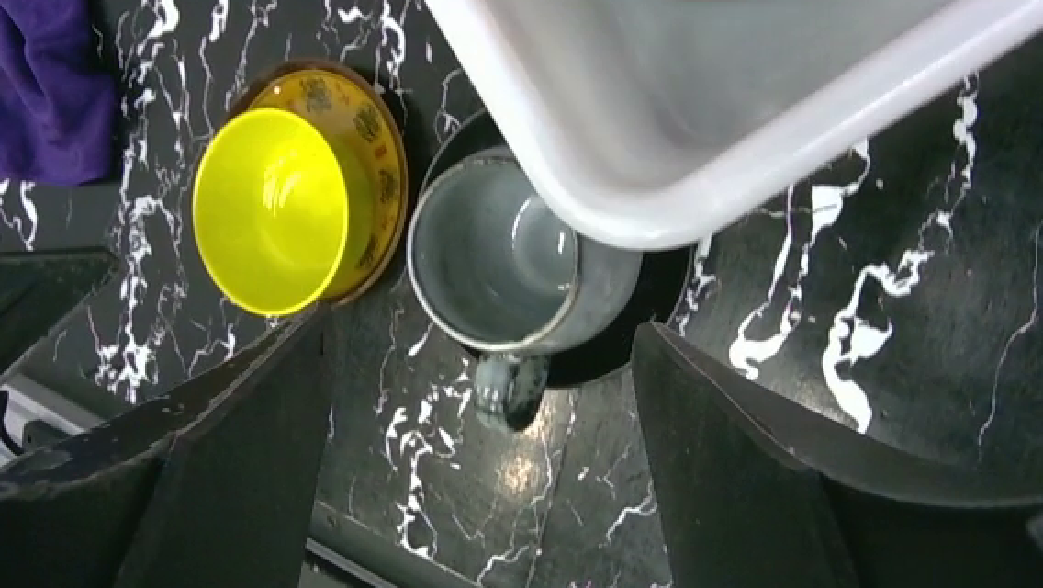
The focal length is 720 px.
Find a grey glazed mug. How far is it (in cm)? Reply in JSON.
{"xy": [511, 282], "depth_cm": 37.3}
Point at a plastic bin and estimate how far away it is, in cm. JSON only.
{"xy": [654, 113], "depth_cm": 33.9}
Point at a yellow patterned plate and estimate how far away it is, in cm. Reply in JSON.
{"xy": [327, 94], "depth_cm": 43.1}
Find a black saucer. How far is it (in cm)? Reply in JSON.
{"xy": [597, 357], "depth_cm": 35.1}
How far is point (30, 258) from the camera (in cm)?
32.1
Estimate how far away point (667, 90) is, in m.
0.342
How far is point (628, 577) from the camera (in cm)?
37.0
